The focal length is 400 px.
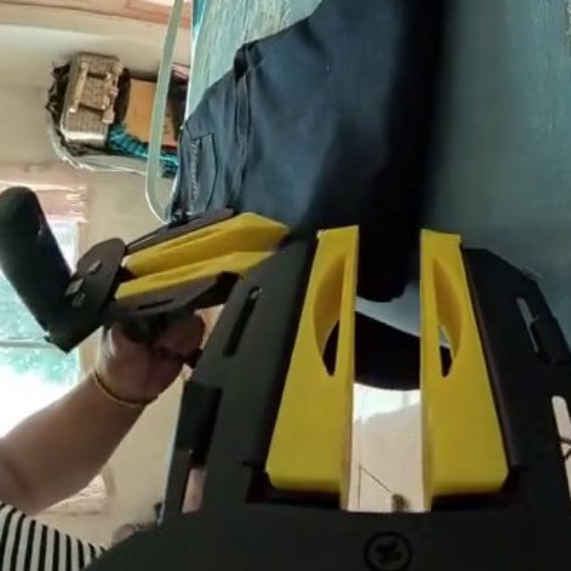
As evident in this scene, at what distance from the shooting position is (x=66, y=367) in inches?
144.95

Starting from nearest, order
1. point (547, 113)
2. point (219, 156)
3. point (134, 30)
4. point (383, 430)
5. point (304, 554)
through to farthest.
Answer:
point (304, 554), point (547, 113), point (219, 156), point (383, 430), point (134, 30)

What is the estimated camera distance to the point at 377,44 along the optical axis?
0.242 metres

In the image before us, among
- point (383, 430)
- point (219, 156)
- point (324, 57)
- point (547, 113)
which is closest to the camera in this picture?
point (547, 113)

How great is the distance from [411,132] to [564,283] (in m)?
0.132

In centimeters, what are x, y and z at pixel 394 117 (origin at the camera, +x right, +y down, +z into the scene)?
(6.5, -10.5, 23.0)

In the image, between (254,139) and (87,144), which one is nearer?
(254,139)

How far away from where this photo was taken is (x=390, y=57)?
229 millimetres

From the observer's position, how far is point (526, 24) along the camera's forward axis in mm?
161

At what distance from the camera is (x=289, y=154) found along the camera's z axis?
1.314ft

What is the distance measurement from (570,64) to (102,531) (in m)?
5.063

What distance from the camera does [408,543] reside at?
0.156ft

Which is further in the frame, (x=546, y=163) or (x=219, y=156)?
(x=219, y=156)

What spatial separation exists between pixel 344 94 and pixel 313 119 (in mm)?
61

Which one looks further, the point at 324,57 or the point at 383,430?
the point at 383,430

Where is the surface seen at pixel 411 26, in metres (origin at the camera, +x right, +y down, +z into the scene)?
(0.073, -0.165, 0.213)

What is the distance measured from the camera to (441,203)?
0.749 feet

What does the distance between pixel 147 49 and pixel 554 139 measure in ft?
9.479

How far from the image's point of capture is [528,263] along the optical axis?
0.171 meters

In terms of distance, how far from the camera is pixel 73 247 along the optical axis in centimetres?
345.0

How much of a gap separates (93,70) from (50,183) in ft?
3.902

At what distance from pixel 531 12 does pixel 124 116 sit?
3.002 meters

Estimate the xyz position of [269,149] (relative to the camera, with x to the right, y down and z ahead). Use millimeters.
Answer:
(-24, -160, 465)
